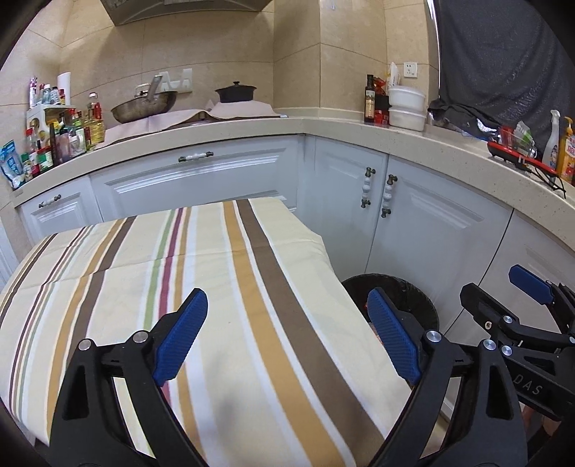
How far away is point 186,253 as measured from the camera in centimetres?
33.0

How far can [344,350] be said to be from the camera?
19.3cm

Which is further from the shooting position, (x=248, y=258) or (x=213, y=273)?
(x=248, y=258)

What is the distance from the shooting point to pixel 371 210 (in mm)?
609

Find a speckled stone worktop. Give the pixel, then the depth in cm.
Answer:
(323,125), 66.7 cm

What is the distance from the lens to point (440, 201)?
1.333 ft

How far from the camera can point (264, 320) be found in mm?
228

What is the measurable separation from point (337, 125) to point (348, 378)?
63.9 cm

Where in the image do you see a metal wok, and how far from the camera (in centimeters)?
(143, 104), 60.5 centimeters

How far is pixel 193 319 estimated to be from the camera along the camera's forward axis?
9.7 cm

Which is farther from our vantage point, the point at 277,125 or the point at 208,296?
the point at 277,125

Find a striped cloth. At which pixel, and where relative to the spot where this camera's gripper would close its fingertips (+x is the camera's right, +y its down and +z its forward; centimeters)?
(215,287), offset (-9.4, 3.6, 13.8)

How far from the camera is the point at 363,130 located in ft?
1.71

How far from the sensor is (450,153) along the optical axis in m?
0.33

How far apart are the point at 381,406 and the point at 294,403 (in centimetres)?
7.8

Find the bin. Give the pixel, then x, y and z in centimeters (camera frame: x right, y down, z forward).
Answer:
(395, 287), at (28.3, 14.7, 52.9)

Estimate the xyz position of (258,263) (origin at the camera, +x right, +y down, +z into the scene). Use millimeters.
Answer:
(-43, 44, 314)

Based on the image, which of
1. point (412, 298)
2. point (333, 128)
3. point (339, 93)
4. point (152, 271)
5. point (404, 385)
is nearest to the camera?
point (404, 385)

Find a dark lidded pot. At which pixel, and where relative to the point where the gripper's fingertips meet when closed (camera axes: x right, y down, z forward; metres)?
(235, 92), offset (-0.235, -0.654, 0.696)

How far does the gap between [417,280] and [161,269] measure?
1.900 ft

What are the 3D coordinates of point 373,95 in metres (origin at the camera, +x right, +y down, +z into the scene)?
(0.378, -0.609, 0.802)

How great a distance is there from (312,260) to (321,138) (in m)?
0.56
